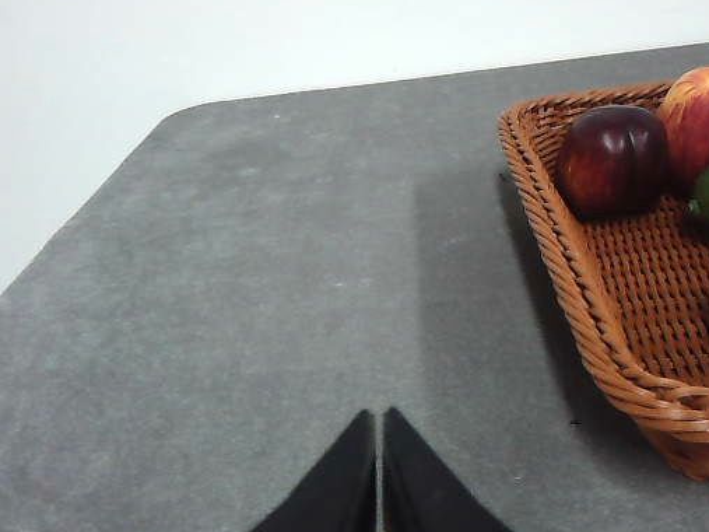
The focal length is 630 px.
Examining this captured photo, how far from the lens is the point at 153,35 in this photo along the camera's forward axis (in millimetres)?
701

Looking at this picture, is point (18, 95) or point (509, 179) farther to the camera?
point (18, 95)

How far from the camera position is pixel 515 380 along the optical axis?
28.8 cm

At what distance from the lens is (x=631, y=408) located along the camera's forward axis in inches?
7.65

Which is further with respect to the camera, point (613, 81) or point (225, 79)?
point (225, 79)

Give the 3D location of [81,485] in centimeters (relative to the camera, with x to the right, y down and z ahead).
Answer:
(-11.6, 9.3, 27.5)

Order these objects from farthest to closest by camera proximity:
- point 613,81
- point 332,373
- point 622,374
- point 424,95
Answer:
point 424,95 > point 613,81 > point 332,373 > point 622,374

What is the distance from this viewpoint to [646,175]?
34.9 centimetres

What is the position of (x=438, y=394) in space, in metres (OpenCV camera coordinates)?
(0.038, 0.059, 0.288)

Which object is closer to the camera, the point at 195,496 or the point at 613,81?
the point at 195,496

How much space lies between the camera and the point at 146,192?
1.790 ft

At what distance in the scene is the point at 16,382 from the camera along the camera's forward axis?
13.54 inches

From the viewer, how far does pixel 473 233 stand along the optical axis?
40.4 centimetres

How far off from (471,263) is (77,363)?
22.7cm

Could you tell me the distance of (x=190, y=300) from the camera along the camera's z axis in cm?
38.7

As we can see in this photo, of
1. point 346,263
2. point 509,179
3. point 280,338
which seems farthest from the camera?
point 509,179

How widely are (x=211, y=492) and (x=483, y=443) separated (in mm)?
113

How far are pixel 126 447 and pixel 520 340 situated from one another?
0.191 meters

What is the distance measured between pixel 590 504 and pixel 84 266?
356mm

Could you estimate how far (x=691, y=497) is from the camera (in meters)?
0.226

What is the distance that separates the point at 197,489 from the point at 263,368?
2.90 inches

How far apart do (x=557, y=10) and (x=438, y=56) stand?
130 mm

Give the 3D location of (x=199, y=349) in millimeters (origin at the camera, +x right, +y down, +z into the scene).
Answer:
(-83, 45, 344)
